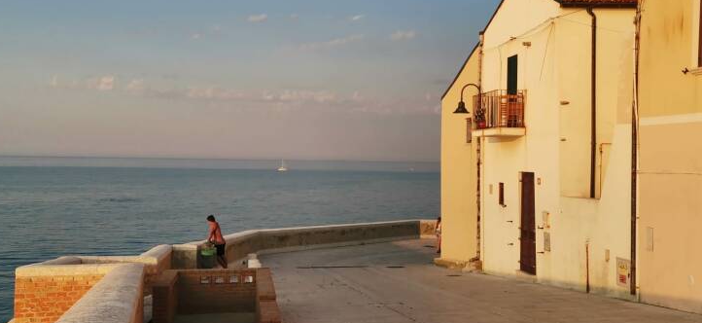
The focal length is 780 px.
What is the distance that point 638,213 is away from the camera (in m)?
13.8

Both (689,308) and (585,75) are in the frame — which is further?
(585,75)

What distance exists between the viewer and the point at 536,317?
11.9 meters

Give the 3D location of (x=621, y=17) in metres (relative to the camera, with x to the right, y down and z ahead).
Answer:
(5.92, -3.16, 16.84)

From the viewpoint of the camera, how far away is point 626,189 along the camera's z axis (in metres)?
14.2

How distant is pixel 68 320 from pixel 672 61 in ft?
33.5

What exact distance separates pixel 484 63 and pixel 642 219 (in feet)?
33.3

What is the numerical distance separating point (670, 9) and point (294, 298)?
839 cm

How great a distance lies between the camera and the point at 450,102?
86.2 feet

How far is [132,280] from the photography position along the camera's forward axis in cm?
1013

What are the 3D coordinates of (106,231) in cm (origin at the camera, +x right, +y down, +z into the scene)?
(-2350, 670, 7671)

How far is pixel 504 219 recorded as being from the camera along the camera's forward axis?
21.5 metres

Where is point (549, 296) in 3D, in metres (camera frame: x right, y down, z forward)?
(3.88, 2.63, 15.09)

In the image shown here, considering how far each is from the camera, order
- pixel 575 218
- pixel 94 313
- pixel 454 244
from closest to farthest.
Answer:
pixel 94 313
pixel 575 218
pixel 454 244

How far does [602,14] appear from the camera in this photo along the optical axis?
55.6ft

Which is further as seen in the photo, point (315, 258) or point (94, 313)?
point (315, 258)

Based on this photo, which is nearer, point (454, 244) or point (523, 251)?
point (523, 251)

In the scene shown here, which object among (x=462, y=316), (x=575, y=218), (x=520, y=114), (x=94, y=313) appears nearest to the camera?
(x=94, y=313)

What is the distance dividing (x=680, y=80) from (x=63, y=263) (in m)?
10.8

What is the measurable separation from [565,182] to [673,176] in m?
4.82

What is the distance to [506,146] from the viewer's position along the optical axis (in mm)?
21105

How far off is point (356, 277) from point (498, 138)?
5710 millimetres

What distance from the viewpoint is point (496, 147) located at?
21.8 meters
